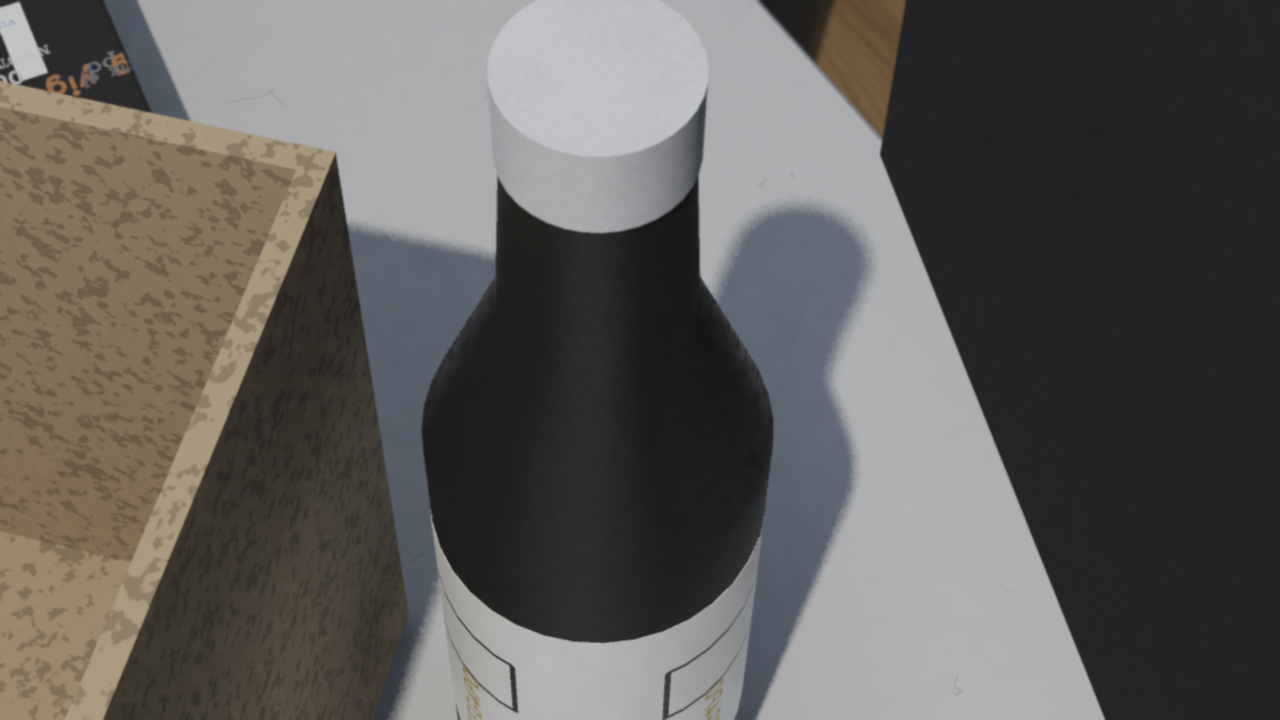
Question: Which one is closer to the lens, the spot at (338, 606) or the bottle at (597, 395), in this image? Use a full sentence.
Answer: Looking at the spot at (338, 606) and the bottle at (597, 395), the camera sits closer to the bottle at (597, 395).

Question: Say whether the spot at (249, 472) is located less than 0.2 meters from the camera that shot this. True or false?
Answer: False

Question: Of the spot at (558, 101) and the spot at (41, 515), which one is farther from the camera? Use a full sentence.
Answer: Of the spot at (41, 515) and the spot at (558, 101), the one with the larger depth is the spot at (41, 515).

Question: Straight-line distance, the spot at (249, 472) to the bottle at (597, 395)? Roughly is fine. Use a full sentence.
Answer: distance from the spot at (249, 472) to the bottle at (597, 395) is roughly 0.06 meters

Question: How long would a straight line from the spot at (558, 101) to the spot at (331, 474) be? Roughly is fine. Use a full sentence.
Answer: Between the spot at (558, 101) and the spot at (331, 474), the distance is 0.14 meters.

